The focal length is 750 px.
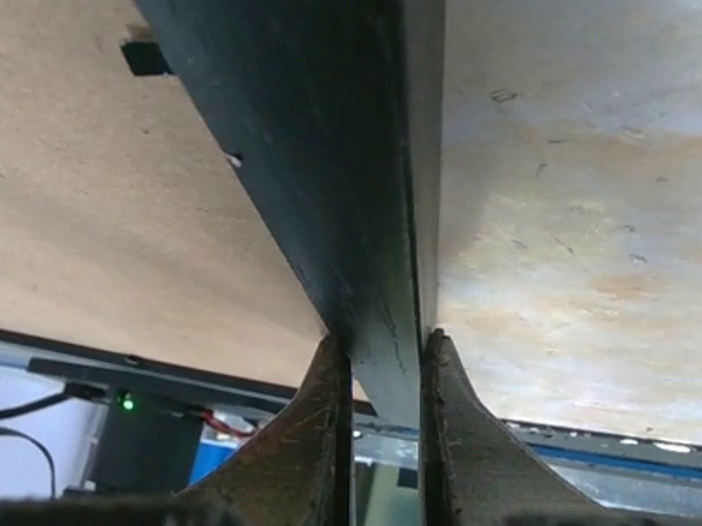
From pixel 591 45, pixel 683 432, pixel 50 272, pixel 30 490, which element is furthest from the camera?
pixel 30 490

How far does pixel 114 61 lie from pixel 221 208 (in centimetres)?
4.4

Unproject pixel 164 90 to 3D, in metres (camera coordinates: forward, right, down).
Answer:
(0.089, -0.022, -0.020)

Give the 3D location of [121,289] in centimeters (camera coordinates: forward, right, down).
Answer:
(21.4, -6.3, 0.7)

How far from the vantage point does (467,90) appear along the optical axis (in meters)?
0.071

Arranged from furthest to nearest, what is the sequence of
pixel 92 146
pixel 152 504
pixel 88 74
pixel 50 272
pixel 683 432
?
pixel 683 432, pixel 50 272, pixel 92 146, pixel 88 74, pixel 152 504

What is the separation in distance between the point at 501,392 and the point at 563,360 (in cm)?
7.9

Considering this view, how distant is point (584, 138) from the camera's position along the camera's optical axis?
0.246ft

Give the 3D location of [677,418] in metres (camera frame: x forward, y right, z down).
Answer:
(0.241, 0.109, 0.052)

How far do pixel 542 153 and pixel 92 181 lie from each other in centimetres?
7.9

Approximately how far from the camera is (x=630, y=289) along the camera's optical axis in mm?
119

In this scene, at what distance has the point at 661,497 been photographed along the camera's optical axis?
39.5 centimetres

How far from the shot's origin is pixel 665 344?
150mm

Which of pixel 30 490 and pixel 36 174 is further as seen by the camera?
pixel 30 490

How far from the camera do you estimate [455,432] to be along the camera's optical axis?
0.092m

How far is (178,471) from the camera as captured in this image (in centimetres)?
48.2

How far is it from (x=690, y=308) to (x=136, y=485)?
416 mm

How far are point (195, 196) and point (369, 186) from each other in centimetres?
5.3

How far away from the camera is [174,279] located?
18.9cm

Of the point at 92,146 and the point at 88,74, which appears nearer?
the point at 88,74

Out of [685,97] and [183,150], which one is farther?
[183,150]

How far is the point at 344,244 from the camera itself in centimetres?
9.5

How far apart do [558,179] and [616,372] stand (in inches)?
4.60
